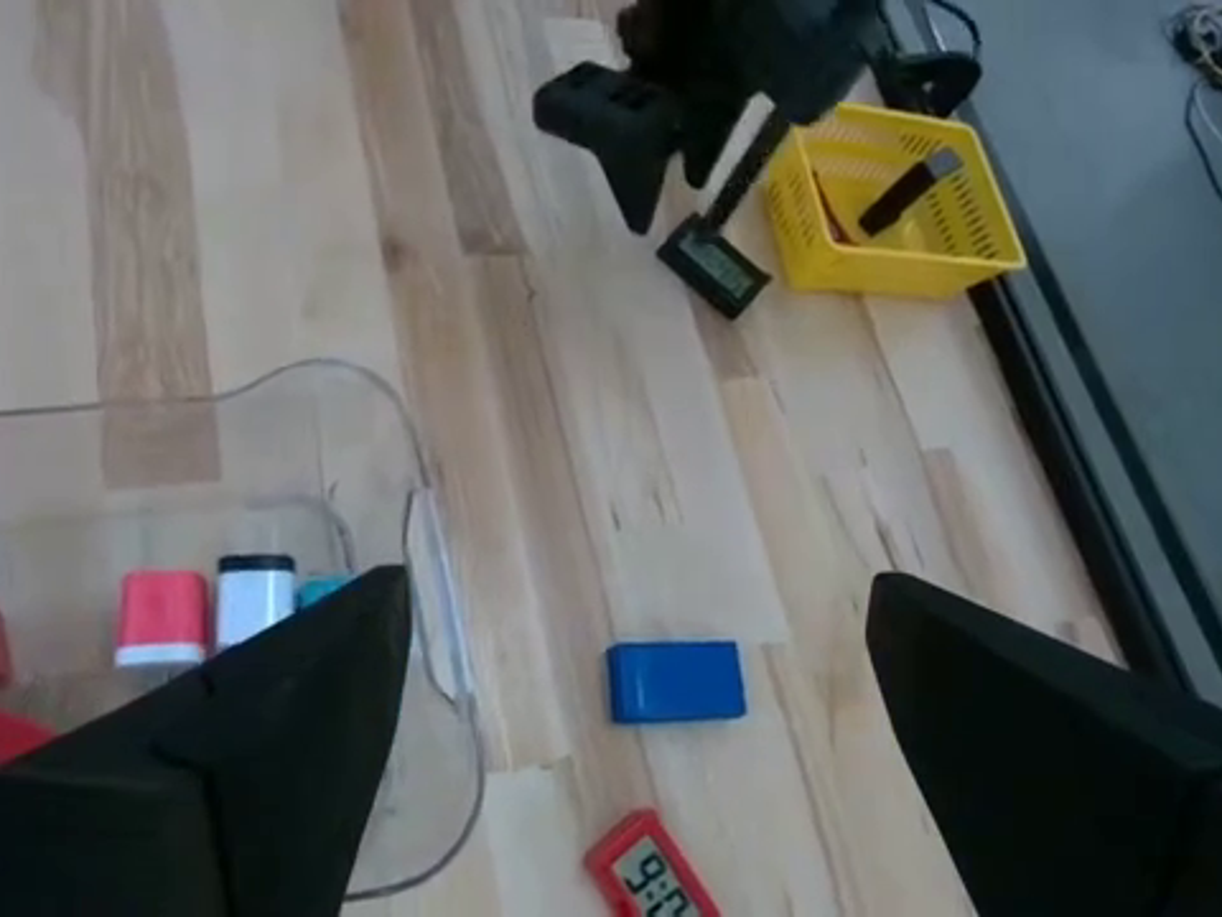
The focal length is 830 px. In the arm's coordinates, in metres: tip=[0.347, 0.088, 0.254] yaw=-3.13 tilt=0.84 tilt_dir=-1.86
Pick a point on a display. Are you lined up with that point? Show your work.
Display: at (647, 874)
Going straight down, the gripper lands at: (387, 767)
Error right in the picture ≈ 0.112 m
Error up in the picture ≈ -0.041 m
Picture right, in the arm's axes = (cos(yaw), sin(yaw)) = (cos(-3.13), sin(-3.13)) = (-1.000, -0.012)
Picture up, in the arm's axes = (-sin(yaw), cos(yaw)) = (0.012, -1.000)
Move = error right × picture right + error up × picture up = 0.112 × (-1.000, -0.012) + (-0.041) × (0.012, -1.000) = (-0.112, 0.040) m
New position = tip + move = (0.347, 0.088) + (-0.112, 0.040) = (0.235, 0.128) m
Length of the move = √((-0.112)² + 0.040²) = 0.119 m
Lined up (within 0.02 m)? 0.119 ≥ 0.02, so no
